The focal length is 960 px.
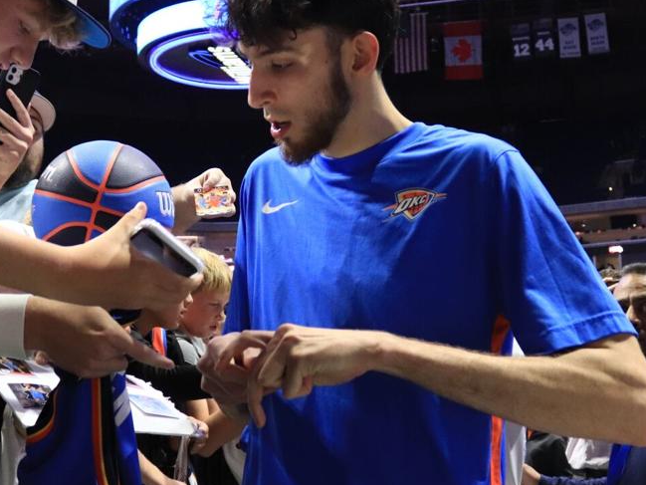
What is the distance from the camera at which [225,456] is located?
152 inches

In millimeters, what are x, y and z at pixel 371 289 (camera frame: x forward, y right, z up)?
(1791, 91, -87)

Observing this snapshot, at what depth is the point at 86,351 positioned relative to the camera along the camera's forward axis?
1.73 metres

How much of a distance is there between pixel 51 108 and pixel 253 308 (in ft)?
7.08

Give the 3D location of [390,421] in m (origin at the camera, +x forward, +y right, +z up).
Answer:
(1.72, 0.12, -0.32)

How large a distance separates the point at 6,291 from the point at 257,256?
55 cm

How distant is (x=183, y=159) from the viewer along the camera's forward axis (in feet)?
85.5

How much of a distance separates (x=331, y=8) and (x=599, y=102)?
2645 cm

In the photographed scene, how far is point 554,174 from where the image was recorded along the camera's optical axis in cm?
2737

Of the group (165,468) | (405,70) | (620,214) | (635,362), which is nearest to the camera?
(635,362)

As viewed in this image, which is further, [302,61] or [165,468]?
[165,468]

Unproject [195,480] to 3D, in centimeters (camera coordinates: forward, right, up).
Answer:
(330, -44, -82)

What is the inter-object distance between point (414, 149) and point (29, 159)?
6.94ft

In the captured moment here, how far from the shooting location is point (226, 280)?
3.92 meters

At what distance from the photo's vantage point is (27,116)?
300cm

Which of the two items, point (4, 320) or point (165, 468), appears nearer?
point (4, 320)

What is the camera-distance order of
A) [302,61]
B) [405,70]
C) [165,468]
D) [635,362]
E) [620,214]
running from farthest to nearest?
[620,214] → [405,70] → [165,468] → [302,61] → [635,362]

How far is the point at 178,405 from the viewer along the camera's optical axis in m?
3.57

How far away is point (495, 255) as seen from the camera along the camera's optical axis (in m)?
1.77

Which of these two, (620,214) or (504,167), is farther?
(620,214)

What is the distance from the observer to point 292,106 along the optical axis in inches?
78.8

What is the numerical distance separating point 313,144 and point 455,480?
74cm

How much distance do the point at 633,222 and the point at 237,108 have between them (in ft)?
37.1
